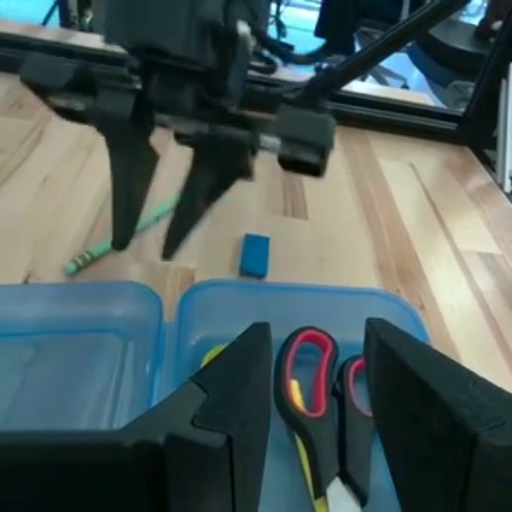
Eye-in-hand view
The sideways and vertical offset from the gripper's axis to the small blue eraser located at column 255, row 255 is 0.025 m left and 0.057 m down.
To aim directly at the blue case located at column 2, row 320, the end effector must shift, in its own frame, down.
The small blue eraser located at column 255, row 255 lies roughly 0.232 m from the fingertips.
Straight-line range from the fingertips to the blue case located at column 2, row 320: 0.210 m.
